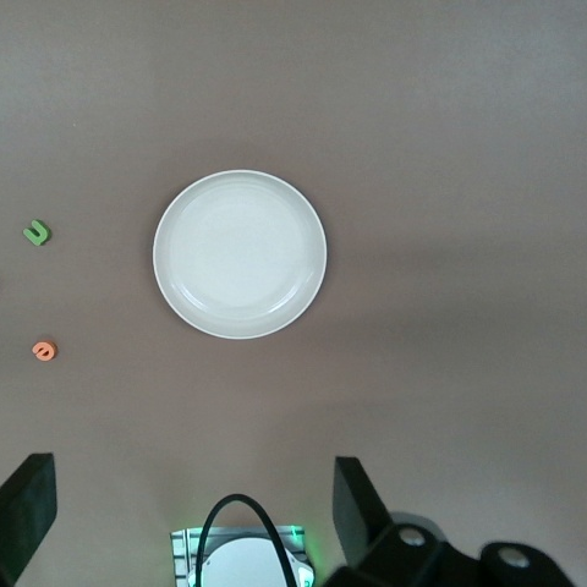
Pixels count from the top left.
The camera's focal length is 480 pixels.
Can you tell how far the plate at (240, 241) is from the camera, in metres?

0.555 m

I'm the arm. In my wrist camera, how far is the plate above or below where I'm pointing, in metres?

0.077 m up

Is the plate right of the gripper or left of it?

Right

